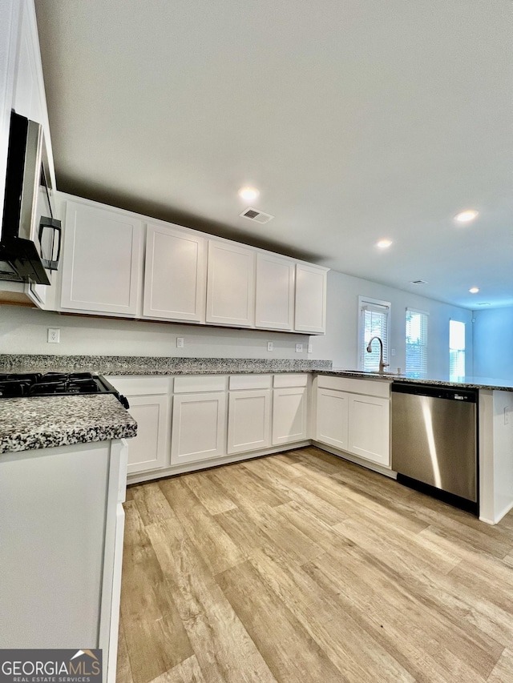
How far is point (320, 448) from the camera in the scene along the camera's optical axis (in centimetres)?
345

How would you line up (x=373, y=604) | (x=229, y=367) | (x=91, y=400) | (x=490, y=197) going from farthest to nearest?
(x=229, y=367), (x=490, y=197), (x=373, y=604), (x=91, y=400)

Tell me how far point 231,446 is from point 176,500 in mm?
774

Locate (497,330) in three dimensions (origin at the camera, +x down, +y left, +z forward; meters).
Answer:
(-0.25, -5.45, 6.52)

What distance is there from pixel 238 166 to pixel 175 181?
0.55 m

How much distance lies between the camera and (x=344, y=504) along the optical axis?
2.16 metres

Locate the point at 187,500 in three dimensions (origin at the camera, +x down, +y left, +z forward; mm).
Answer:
(1189, 511, 2145)

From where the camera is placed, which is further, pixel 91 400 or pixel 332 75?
pixel 332 75

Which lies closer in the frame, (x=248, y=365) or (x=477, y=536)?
(x=477, y=536)

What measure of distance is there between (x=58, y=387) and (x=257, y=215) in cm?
226

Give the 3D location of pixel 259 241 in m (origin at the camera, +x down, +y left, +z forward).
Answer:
(-1.20, -0.03, 3.44)

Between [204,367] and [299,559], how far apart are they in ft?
6.38

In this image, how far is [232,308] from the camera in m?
3.01

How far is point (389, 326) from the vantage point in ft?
16.8

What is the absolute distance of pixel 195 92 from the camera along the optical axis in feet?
4.88

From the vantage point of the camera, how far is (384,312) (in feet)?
16.6

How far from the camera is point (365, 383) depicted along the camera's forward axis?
9.32 ft

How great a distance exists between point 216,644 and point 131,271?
241 cm

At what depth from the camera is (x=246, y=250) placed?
3104 mm

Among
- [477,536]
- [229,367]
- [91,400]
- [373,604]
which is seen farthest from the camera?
[229,367]

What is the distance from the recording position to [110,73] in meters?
1.41

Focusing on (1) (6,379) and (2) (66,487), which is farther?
(1) (6,379)

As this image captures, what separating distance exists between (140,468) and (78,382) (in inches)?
46.4
